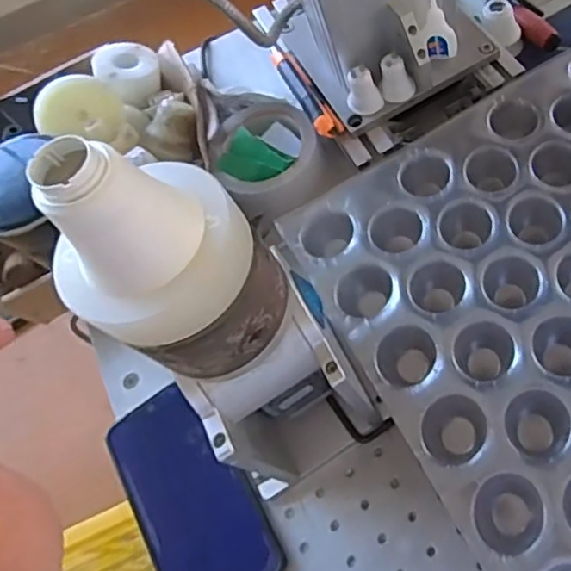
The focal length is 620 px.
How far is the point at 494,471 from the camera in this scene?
42.3 cm

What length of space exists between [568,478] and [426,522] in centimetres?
11.2

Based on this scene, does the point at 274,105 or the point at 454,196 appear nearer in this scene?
the point at 454,196

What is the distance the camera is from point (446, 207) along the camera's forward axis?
0.497 meters

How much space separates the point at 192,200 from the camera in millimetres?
290

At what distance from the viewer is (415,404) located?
45.3 centimetres

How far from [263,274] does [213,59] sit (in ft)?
1.517

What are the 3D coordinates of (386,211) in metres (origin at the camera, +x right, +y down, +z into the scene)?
(0.085, -0.064, 0.509)

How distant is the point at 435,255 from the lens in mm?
484

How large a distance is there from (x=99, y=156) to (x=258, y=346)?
0.139m

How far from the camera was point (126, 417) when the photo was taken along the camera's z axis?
1.837 ft

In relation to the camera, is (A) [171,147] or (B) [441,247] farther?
(A) [171,147]

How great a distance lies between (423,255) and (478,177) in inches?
3.96

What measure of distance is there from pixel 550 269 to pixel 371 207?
155 mm

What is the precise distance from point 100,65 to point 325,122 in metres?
0.242

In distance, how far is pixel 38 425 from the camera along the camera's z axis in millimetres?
1729

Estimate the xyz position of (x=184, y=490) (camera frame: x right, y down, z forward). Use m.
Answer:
(-0.063, 0.138, 0.521)

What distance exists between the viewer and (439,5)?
50.3 cm

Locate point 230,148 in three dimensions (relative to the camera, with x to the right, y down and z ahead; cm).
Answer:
(-4.5, -12.5, 55.5)

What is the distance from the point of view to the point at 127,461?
54.2 centimetres
